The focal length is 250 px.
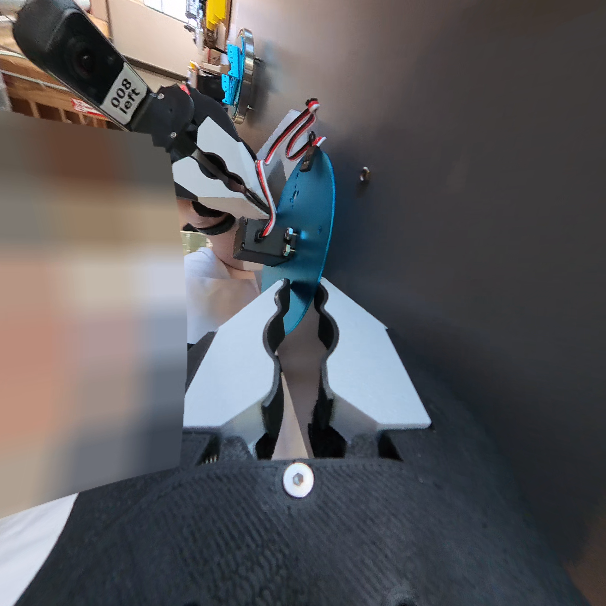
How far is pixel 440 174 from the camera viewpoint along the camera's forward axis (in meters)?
0.10

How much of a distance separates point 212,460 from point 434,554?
0.05 metres

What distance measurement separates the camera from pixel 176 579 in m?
0.04

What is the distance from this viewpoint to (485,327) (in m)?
0.08

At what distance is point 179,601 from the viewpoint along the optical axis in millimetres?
37

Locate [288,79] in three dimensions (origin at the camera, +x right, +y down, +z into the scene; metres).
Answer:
(-0.013, -0.198, 0.225)

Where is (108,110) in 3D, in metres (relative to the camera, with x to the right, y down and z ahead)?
(-0.158, -0.156, 0.206)

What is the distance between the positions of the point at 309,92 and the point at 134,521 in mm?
245

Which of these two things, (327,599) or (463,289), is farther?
(463,289)

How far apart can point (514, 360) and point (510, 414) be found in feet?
0.06

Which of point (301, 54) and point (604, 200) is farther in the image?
point (301, 54)

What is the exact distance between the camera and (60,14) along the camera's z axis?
14.8 centimetres

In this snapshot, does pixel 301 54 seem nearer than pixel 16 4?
Yes

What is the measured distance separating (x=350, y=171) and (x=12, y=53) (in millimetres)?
5202

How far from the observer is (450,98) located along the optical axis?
9.2 centimetres

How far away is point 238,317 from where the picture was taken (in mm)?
103

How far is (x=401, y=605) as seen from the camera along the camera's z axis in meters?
0.04
